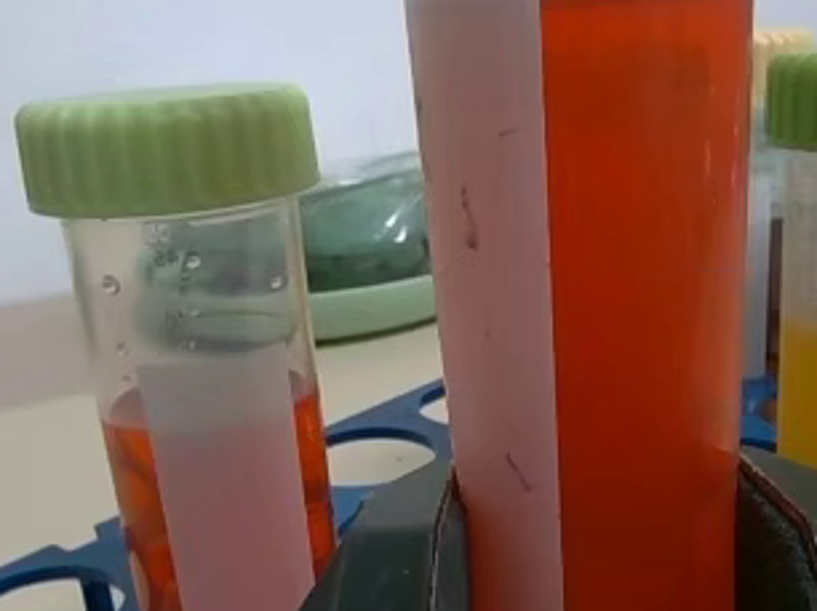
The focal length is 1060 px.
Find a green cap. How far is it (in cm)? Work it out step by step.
Position in the image: (158, 153)
Opposite edges: (22, 164), (312, 138)
Apparent span = sqrt((312 - 22)^2 + (164 - 138)^2) = 291 px
Real span: about 3.3 cm
Distance = focal length * real span / apparent span = 1060 * 3.3 / 291 = 12.0 cm
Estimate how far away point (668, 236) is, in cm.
8.0
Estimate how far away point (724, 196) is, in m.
0.083
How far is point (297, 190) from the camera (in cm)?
12.6
